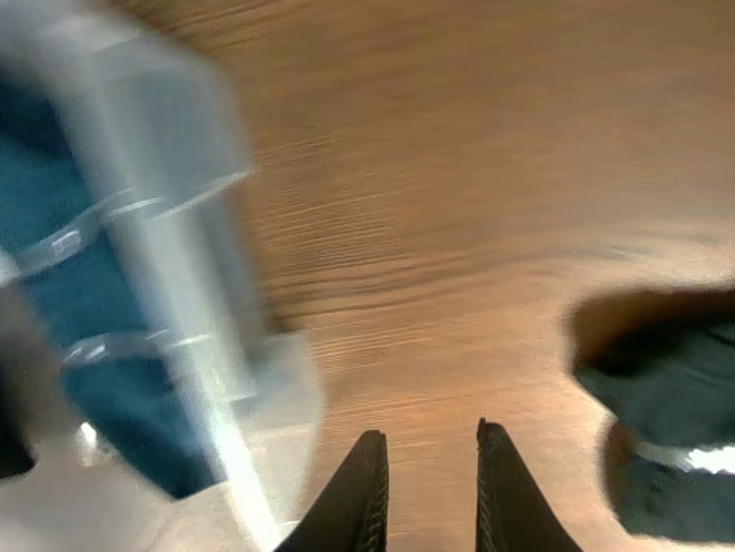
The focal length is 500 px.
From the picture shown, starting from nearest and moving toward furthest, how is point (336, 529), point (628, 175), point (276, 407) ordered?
1. point (336, 529)
2. point (628, 175)
3. point (276, 407)

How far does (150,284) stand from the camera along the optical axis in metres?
0.247

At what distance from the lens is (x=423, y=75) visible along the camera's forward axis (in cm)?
26.9

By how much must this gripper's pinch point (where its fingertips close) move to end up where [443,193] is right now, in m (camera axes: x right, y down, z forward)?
(0.036, -0.082, 0.191)

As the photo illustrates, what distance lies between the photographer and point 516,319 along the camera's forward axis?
0.982 feet

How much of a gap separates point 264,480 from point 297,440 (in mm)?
41

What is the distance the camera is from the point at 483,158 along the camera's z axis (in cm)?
27.6

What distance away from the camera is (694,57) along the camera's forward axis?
242mm

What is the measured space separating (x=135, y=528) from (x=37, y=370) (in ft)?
0.467

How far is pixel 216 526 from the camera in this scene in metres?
0.386

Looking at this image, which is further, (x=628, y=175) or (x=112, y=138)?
(x=628, y=175)

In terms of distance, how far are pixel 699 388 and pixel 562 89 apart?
187 millimetres

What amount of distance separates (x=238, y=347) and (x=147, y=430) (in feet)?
0.236

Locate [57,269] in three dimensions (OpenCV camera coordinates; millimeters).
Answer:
(-152, -3, 258)

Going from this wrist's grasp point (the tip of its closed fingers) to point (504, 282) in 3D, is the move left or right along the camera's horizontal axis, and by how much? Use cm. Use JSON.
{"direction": "right", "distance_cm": 7.5}

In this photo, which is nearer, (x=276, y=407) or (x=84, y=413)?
(x=84, y=413)

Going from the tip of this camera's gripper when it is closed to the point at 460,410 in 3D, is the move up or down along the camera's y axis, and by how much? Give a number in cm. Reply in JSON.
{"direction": "down", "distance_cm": 5.4}

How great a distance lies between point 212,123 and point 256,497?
247mm

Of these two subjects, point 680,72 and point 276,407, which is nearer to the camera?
point 680,72

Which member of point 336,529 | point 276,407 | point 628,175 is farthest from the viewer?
point 276,407

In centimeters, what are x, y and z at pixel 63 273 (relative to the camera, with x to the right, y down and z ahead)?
(-14.9, -0.1, 25.8)

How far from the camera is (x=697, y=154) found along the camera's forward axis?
254mm

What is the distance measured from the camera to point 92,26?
0.293 meters

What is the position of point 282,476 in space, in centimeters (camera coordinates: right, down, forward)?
(-6.0, 14.3, 36.1)

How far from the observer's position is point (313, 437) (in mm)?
350

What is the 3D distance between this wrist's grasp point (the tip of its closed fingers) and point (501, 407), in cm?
24.3

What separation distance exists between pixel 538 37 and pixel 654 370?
0.645ft
